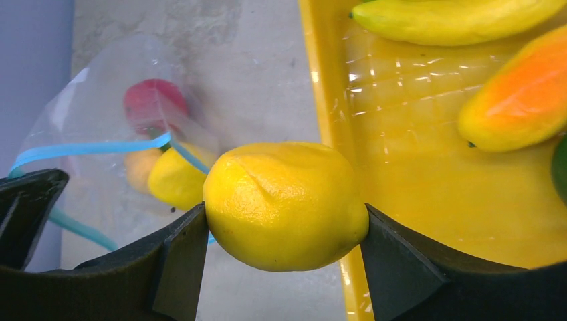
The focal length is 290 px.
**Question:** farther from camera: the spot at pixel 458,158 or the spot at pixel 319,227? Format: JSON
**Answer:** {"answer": "spot at pixel 458,158"}

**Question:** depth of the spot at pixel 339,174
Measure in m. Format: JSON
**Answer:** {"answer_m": 0.123}

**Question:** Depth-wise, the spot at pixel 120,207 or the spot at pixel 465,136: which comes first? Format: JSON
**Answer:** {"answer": "spot at pixel 465,136"}

